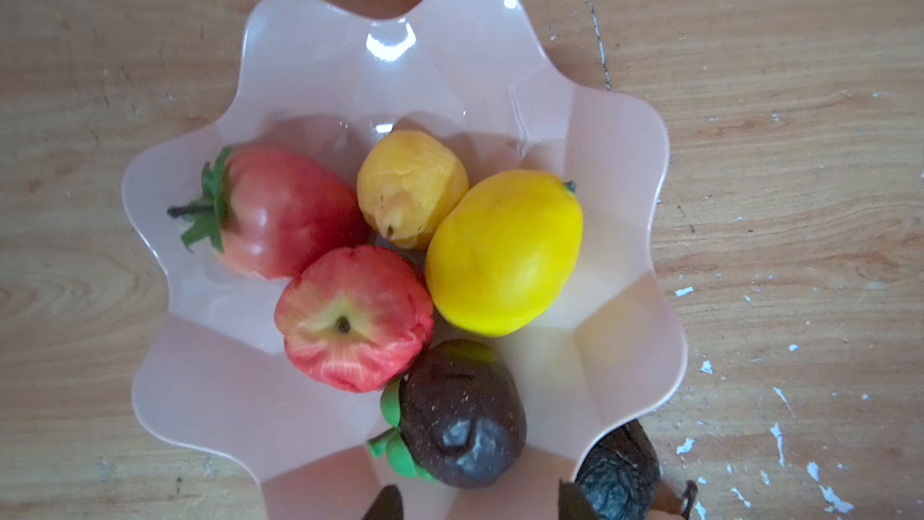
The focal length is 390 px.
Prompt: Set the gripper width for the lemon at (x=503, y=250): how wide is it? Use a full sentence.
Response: In reality, the lemon at (x=503, y=250) is 5.9 cm wide.

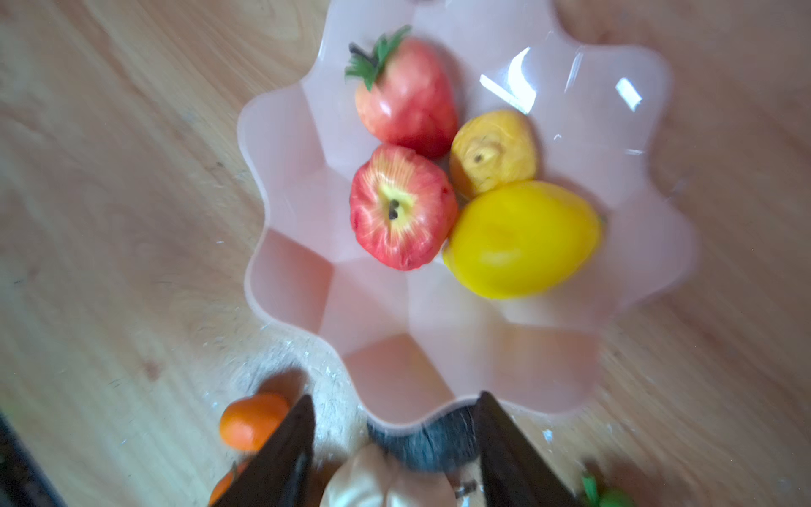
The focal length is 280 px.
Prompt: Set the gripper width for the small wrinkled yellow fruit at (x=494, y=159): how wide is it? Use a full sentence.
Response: In reality, the small wrinkled yellow fruit at (x=494, y=159) is 5.3 cm wide.

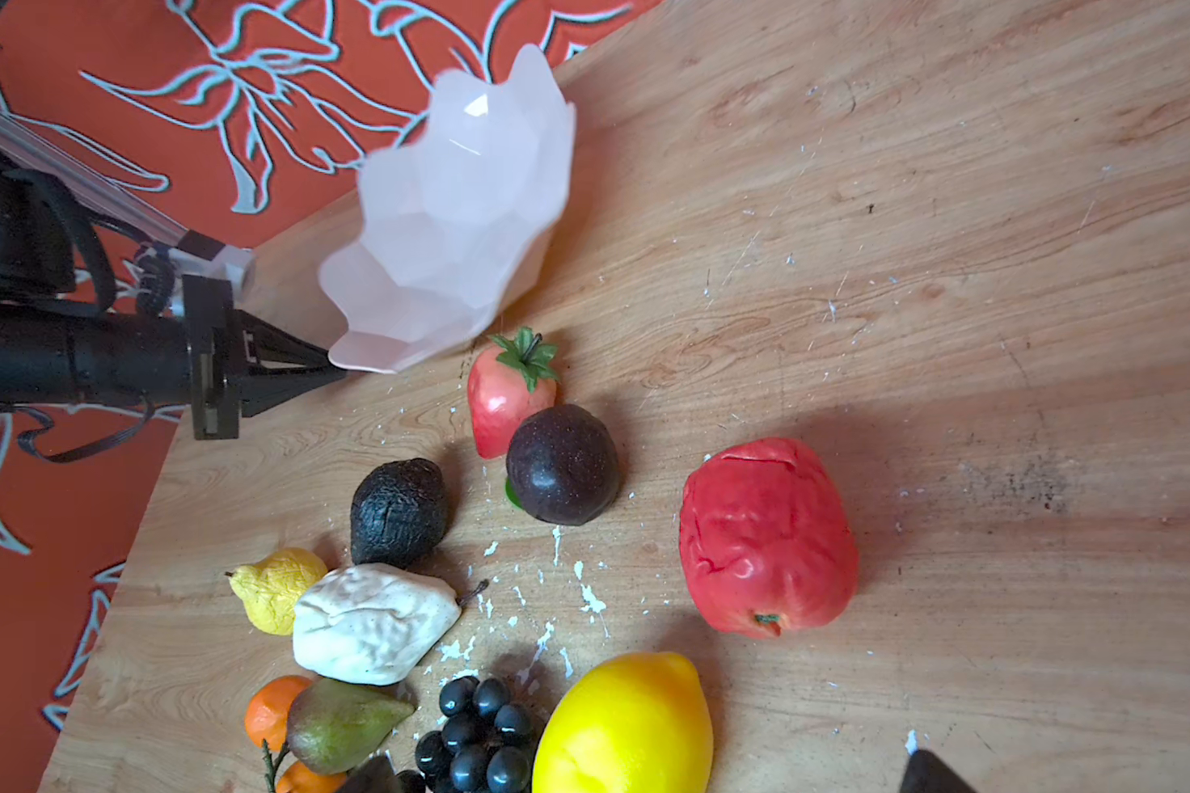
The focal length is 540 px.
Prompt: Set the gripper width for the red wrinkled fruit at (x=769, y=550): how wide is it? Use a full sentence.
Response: In reality, the red wrinkled fruit at (x=769, y=550) is 6.5 cm wide.

